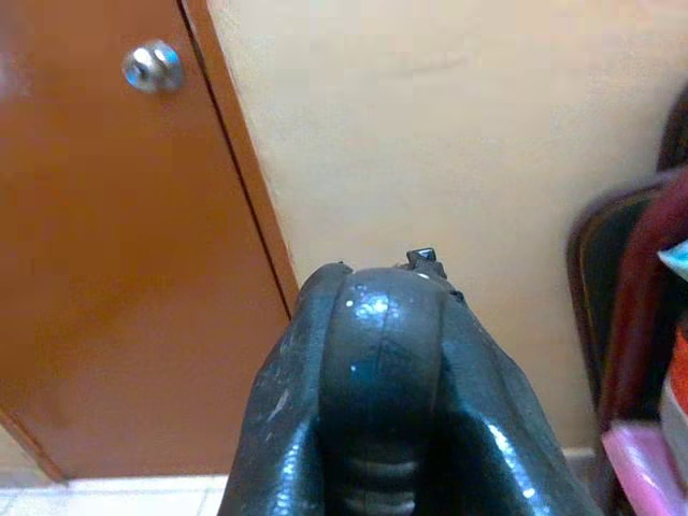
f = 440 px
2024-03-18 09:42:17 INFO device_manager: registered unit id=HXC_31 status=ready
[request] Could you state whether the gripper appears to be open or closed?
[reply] The gripper appears to be closed, although its tips are not entirely clear.
[request] So which is further, the spot at pixel 14,397 or the spot at pixel 109,81?
[reply] The spot at pixel 14,397
[request] If I'm looking through this camera, how far away is the round silver knob at 153,67?
[reply] 55.3 cm
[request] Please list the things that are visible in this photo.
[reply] A brown door with a round knob, a pale wall, a glossy black gripper, dark chairs with reddish frames, and some colourful packaging are visible.
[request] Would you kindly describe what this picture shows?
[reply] The picture shows a glossy black gripper pointing towards a cream-coloured wall, with a brown door on the left and dark chairs and colourful items on the right.
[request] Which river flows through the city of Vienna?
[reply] The Danube
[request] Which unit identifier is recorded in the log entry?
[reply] HXC_31
